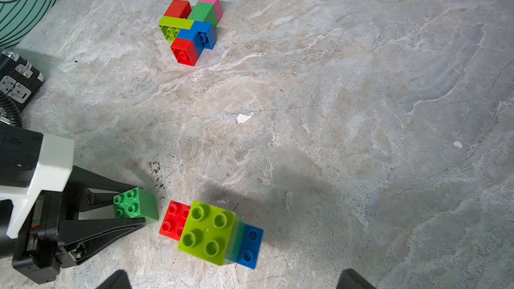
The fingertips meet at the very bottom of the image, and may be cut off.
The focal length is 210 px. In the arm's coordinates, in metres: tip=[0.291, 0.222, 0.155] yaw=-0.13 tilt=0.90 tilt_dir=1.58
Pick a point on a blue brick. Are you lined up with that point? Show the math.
Blue brick: at (250, 245)
Going straight down, the gripper lands at: (253, 271)
Gap right in the picture ≈ 0.002 m
Gap up in the picture ≈ 0.020 m
Picture right, in the arm's axes = (cos(yaw), sin(yaw)) = (cos(-0.13), sin(-0.13)) = (0.992, -0.130)
Picture up, in the arm's axes = (-sin(yaw), cos(yaw)) = (0.130, 0.992)
Move = gap right × picture right + gap up × picture up = 0.002 × (0.992, -0.130) + 0.020 × (0.130, 0.992) = (0.005, 0.020) m
New position = tip + move = (0.291, 0.222) + (0.005, 0.020) = (0.296, 0.242) m
Distance to move = √(0.005² + 0.020²) = 0.021 m
Lined up (within 0.02 m)? 0.021 ≥ 0.02, so no
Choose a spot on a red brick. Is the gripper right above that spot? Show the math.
Red brick: at (174, 219)
Going straight down, the gripper lands at: (253, 271)
Gap right in the picture ≈ -0.071 m
Gap up in the picture ≈ 0.043 m
Picture right, in the arm's axes = (cos(yaw), sin(yaw)) = (cos(-0.13), sin(-0.13)) = (0.992, -0.130)
Picture up, in the arm's axes = (-sin(yaw), cos(yaw)) = (0.130, 0.992)
Move = gap right × picture right + gap up × picture up = -0.071 × (0.992, -0.130) + 0.043 × (0.130, 0.992) = (-0.065, 0.052) m
New position = tip + move = (0.291, 0.222) + (-0.065, 0.052) = (0.226, 0.274) m
Distance to move = √((-0.065)² + 0.052²) = 0.083 m
Lined up (within 0.02 m)? 0.083 ≥ 0.02, so no
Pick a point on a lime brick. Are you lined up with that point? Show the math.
Lime brick: at (208, 232)
Going straight down, the gripper lands at: (253, 271)
Gap right in the picture ≈ -0.020 m
Gap up in the picture ≈ 0.025 m
Picture right, in the arm's axes = (cos(yaw), sin(yaw)) = (cos(-0.13), sin(-0.13)) = (0.992, -0.130)
Picture up, in the arm's axes = (-sin(yaw), cos(yaw)) = (0.130, 0.992)
Move = gap right × picture right + gap up × picture up = -0.020 × (0.992, -0.130) + 0.025 × (0.130, 0.992) = (-0.017, 0.027) m
New position = tip + move = (0.291, 0.222) + (-0.017, 0.027) = (0.274, 0.249) m
Distance to move = √((-0.017)² + 0.027²) = 0.032 m
Lined up (within 0.02 m)? 0.032 ≥ 0.02, so no
